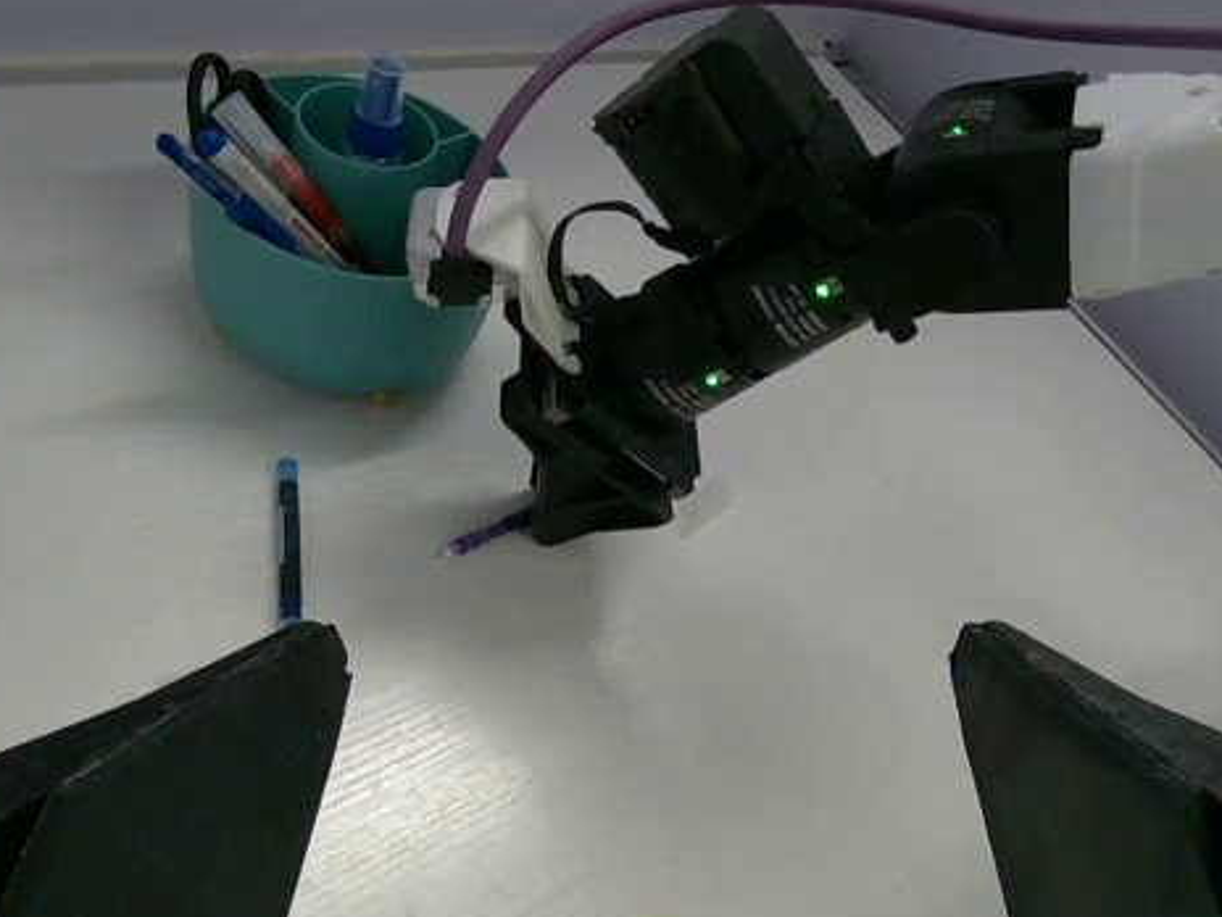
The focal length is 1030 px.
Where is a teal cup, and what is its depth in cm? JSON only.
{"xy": [338, 330], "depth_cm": 46.0}
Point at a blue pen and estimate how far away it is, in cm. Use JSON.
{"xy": [190, 164], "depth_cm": 40.1}
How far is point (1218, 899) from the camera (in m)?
0.078
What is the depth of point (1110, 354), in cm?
81.4
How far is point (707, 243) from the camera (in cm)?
37.4
